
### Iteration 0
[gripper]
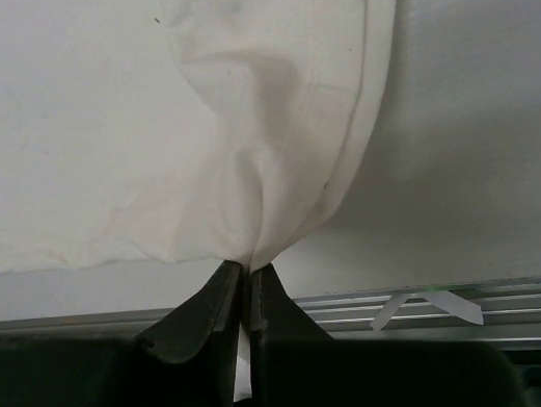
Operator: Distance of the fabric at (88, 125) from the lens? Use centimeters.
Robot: I'd say 21.2cm.
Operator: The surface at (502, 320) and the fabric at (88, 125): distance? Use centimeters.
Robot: ~24.5cm
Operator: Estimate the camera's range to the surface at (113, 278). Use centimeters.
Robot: Looks like 28.4cm.

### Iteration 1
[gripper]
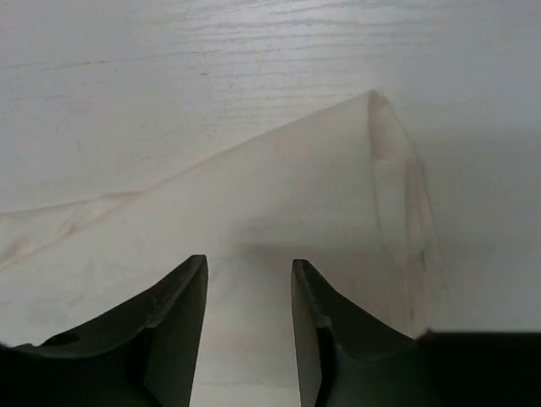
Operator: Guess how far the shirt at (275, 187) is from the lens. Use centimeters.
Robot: Estimated at 19.4cm.
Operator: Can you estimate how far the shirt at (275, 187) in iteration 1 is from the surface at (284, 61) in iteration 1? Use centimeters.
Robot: Around 5.6cm, point to point.
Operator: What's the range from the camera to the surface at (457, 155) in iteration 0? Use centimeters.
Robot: Roughly 16.8cm from the viewpoint.
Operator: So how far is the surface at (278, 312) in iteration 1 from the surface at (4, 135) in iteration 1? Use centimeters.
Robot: My estimate is 18.0cm.
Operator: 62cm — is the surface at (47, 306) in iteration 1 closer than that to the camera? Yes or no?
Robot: Yes.
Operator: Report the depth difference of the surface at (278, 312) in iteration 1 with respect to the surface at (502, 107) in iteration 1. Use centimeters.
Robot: The surface at (278, 312) in iteration 1 is 4.8cm farther back.
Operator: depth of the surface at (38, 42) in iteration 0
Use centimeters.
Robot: About 19.2cm.
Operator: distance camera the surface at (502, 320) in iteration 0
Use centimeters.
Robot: Depth: 22.0cm.
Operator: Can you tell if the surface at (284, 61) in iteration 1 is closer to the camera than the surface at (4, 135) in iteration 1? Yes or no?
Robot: Yes.
